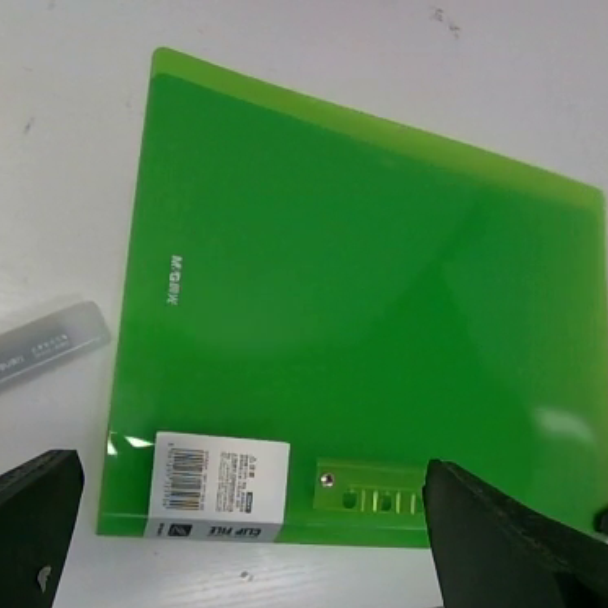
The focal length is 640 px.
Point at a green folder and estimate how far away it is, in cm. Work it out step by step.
Pixel: (365, 292)
Edges: (350, 543), (398, 124)
Apparent size = √((398 − 350)² + (543 − 124)²) = 422 px
Actual size ≈ 25.9 cm
Distance from the camera = focal length × actual size ÷ apparent size = 640 × 25.9 ÷ 422 = 39.3 cm
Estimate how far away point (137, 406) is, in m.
0.323
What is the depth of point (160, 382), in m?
0.328
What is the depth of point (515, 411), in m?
0.453
